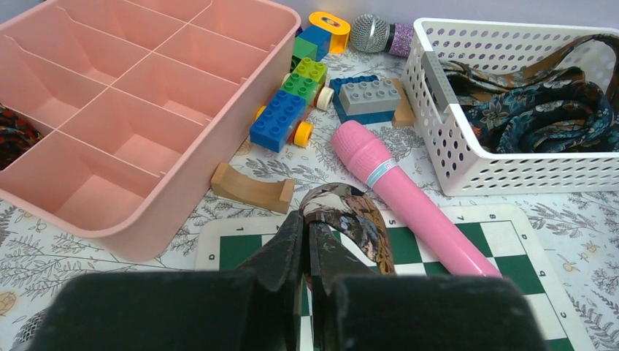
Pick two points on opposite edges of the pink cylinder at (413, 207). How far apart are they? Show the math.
Real size ≈ 3.4 cm
Edge pixels: (401, 220), (426, 195)
Size in the image = √((426 - 401)² + (220 - 195)²) = 35 px
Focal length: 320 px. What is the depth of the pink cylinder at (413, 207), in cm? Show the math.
Distance from the camera = focal length · real size / size in the image = 320 · 3.4 / 35 = 31.1 cm
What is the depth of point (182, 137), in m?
0.298
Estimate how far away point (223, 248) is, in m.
0.282
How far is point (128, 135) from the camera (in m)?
0.327
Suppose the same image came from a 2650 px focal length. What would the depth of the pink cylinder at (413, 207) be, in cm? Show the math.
Distance from the camera = focal length · real size / size in the image = 2650 · 3.4 / 35 = 257.4 cm
